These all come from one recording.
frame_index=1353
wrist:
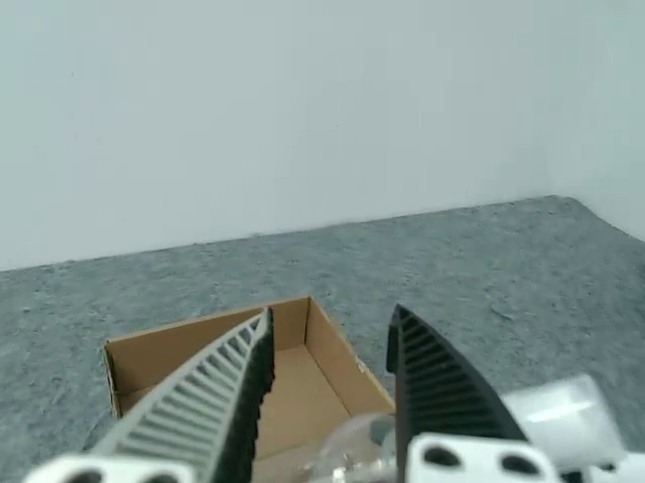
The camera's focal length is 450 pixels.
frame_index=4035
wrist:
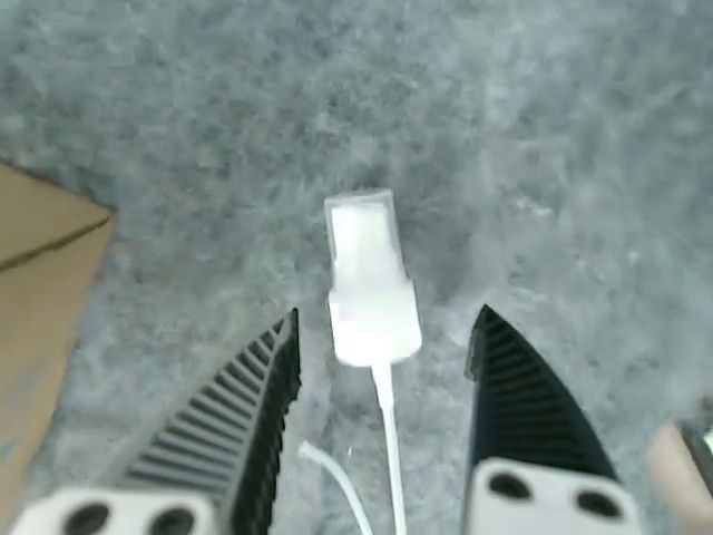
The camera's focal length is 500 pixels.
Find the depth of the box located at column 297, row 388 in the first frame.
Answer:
445 mm
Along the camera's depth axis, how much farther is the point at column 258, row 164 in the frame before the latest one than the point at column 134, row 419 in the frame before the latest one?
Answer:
524 mm
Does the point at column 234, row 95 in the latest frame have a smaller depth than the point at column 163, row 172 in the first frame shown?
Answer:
yes
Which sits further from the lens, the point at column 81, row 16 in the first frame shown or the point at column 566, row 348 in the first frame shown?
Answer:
the point at column 566, row 348 in the first frame shown
